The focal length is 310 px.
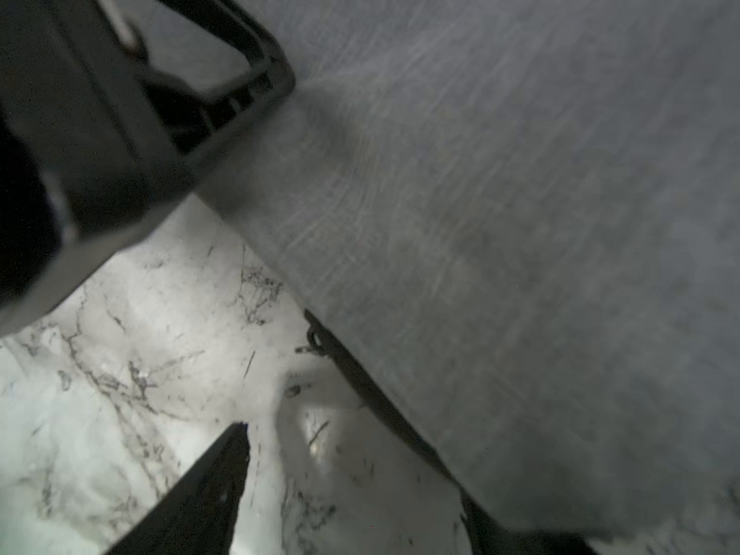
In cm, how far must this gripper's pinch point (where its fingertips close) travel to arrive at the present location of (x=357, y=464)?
1.3

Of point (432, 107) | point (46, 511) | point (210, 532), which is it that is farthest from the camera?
point (46, 511)

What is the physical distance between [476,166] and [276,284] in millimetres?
81

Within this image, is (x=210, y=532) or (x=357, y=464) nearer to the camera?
(x=210, y=532)

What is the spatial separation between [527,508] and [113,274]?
0.565ft

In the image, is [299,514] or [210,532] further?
[299,514]

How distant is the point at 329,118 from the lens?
0.109 m

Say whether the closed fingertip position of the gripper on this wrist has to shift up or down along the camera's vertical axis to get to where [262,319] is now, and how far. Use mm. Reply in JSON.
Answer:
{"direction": "up", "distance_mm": 34}

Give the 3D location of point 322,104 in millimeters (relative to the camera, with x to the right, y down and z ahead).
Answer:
(-17, -57, 109)

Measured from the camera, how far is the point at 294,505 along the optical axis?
106mm

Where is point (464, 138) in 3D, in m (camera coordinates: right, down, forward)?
(0.029, -0.040, 0.098)

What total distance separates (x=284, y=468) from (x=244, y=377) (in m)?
0.034

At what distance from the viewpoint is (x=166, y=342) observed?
0.413 feet

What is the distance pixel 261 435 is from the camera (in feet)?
0.370

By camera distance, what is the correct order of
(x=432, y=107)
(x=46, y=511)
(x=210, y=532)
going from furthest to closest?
1. (x=46, y=511)
2. (x=432, y=107)
3. (x=210, y=532)

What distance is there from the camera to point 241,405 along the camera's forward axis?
11.6 centimetres

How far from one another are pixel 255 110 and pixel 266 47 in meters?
0.024

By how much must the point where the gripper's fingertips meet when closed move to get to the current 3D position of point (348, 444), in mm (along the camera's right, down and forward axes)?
(-4, 4, 11)

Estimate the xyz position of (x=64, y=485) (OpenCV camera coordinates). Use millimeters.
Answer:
(-126, 80, 123)

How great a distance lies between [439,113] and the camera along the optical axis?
100 mm

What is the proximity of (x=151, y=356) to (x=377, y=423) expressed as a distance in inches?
3.83

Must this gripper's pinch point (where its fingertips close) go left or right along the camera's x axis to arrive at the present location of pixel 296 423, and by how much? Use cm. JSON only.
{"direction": "left", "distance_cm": 2.2}

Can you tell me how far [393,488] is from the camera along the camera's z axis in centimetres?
10.2

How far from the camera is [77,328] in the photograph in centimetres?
13.5

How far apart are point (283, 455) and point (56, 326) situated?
12.4 centimetres

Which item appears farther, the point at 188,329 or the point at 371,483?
the point at 188,329

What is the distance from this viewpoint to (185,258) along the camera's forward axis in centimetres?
13.1
